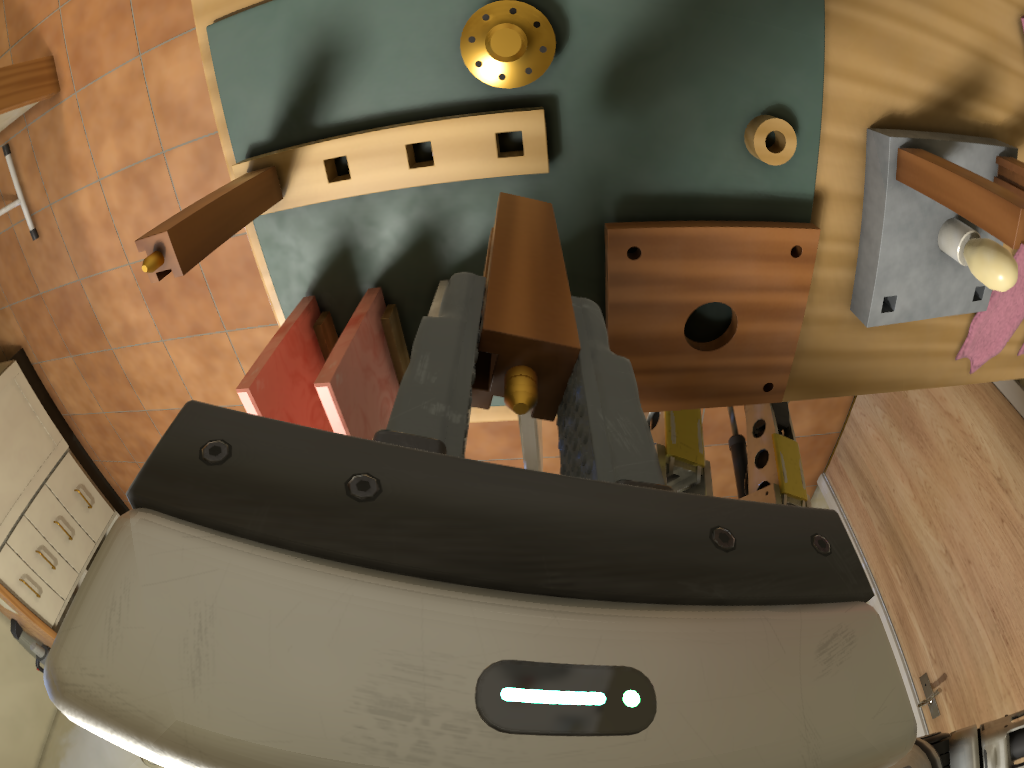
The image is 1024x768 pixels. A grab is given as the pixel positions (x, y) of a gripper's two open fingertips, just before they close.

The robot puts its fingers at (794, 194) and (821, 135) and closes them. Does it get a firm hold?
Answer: No

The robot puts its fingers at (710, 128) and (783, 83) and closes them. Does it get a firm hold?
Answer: No

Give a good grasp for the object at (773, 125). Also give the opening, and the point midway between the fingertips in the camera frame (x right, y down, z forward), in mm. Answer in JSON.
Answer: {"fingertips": [[753, 173], [779, 102]], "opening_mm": 53, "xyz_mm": [167, -161, 270]}

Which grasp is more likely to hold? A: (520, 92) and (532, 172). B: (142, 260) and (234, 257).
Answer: B

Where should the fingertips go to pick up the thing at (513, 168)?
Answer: [[375, 111], [392, 201]]

